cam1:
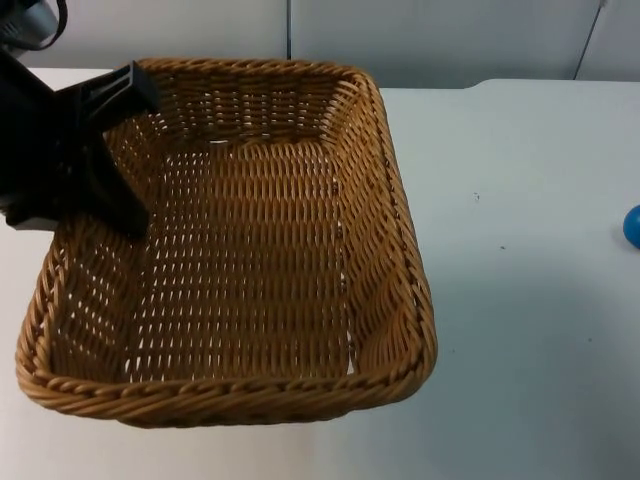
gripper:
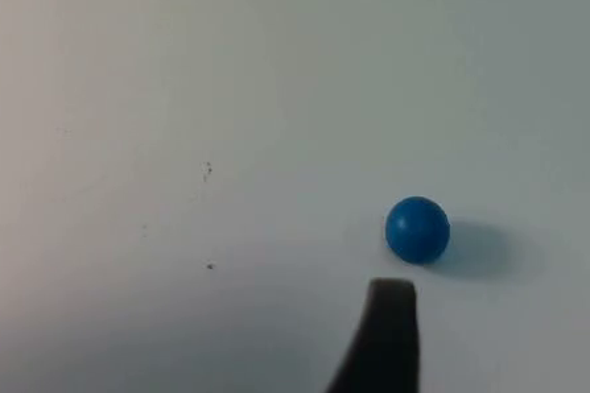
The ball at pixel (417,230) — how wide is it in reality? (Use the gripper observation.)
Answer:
1.6 in
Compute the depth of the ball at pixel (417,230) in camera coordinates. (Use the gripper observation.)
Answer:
19.9 in
